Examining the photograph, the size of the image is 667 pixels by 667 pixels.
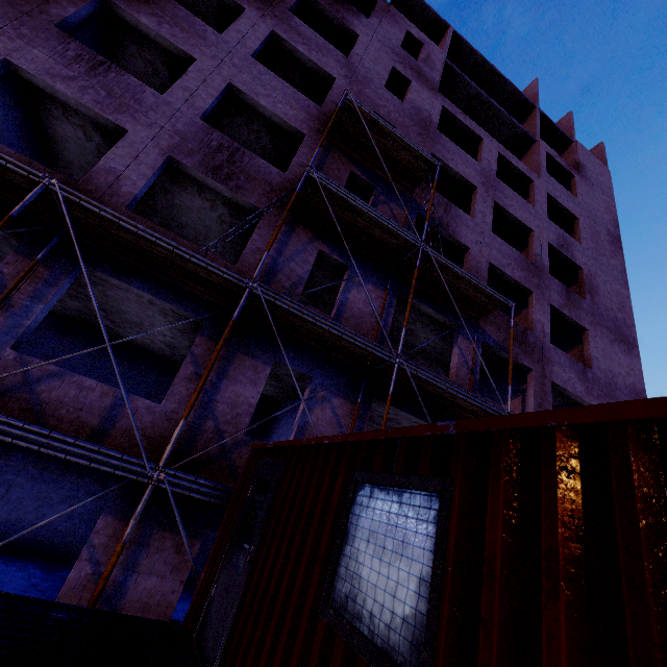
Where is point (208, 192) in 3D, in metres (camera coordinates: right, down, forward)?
(-4.01, -4.55, 10.75)

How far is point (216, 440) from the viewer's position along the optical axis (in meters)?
7.57

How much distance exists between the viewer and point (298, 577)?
2658mm

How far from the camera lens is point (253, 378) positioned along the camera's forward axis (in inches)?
330

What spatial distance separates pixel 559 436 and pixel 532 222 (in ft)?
64.3

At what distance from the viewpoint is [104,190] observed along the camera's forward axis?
8.18 metres

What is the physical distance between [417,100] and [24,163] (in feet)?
51.6

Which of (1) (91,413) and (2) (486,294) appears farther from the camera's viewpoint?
(2) (486,294)

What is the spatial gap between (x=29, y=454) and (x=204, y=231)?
8.91 m

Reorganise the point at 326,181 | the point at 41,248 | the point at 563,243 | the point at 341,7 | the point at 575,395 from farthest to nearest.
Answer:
the point at 563,243 > the point at 341,7 > the point at 575,395 > the point at 326,181 > the point at 41,248

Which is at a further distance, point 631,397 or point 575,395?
point 631,397

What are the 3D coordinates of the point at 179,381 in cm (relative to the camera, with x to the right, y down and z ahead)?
(-351, 111, 761)

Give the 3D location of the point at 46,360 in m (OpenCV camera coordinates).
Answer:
(-11.25, 1.04, 13.06)

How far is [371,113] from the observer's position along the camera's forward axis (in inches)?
438

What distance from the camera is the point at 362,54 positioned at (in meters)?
15.1

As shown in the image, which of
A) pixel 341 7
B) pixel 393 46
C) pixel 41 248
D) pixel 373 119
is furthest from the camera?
pixel 393 46

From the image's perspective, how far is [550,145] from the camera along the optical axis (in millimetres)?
24891

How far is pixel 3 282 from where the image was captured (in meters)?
6.73

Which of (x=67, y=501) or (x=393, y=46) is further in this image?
(x=393, y=46)

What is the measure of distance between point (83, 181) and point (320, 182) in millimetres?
5830

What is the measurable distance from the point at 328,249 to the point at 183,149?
499cm

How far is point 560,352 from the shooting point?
1485 centimetres

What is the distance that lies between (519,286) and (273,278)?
1182cm
